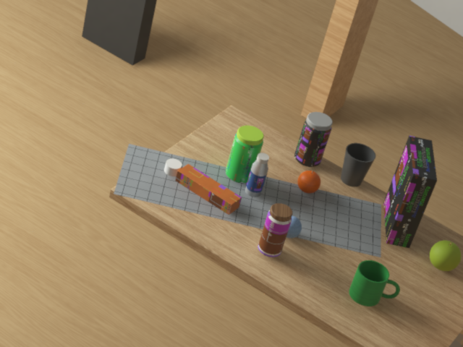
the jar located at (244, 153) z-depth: 10 feet
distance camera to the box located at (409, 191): 10 feet
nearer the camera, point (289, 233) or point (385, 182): point (289, 233)
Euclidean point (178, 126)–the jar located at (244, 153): 4 feet
